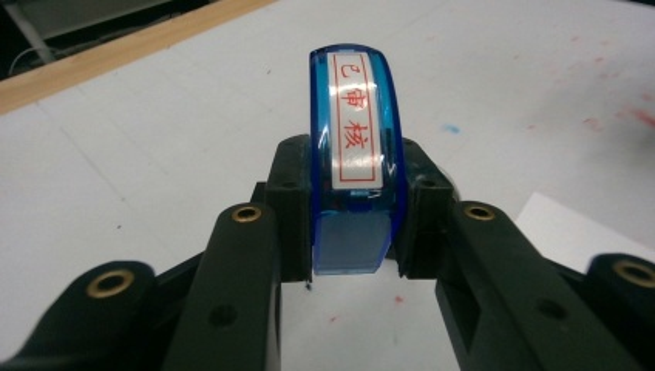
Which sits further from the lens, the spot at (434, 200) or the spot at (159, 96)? The spot at (159, 96)
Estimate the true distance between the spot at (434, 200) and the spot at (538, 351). 0.043 m
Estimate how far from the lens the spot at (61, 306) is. 0.054 m
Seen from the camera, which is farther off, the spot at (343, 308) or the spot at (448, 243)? The spot at (343, 308)
